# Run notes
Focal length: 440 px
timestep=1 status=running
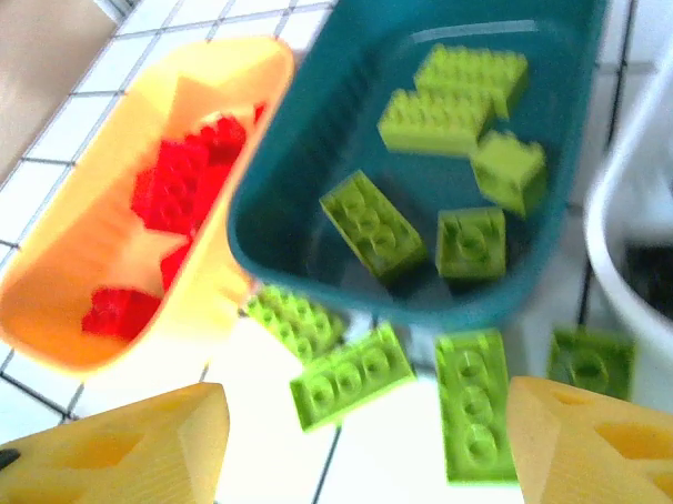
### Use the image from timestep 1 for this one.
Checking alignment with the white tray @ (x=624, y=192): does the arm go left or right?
right

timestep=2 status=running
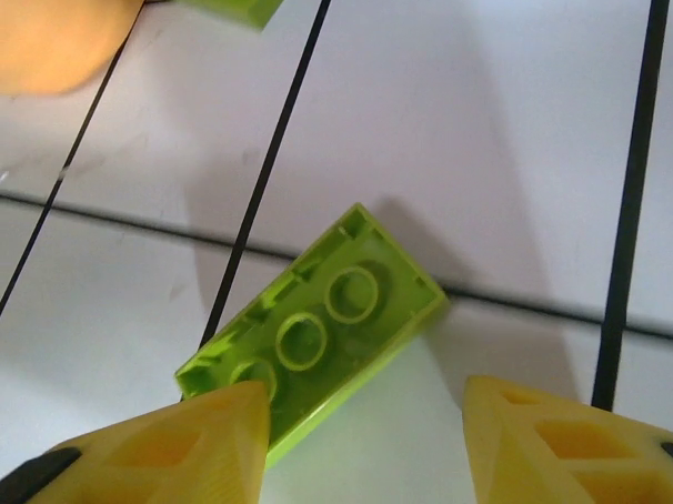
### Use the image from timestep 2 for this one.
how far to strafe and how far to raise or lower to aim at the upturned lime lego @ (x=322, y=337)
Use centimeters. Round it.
left: 1, then up: 1

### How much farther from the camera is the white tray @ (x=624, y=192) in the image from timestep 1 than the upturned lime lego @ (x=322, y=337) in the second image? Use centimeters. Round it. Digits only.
8

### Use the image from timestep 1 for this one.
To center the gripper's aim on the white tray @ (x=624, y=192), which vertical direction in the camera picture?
up

